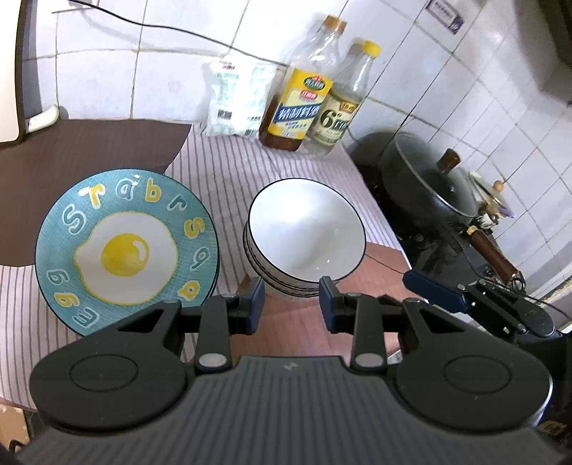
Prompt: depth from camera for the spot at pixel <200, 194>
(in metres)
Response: around 0.349 metres

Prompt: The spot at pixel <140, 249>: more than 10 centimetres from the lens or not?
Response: yes

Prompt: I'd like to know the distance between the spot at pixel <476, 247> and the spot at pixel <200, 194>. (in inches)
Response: around 18.0 inches

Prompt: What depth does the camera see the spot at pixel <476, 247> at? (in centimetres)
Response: around 39.0 centimetres

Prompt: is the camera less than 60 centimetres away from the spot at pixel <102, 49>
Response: yes

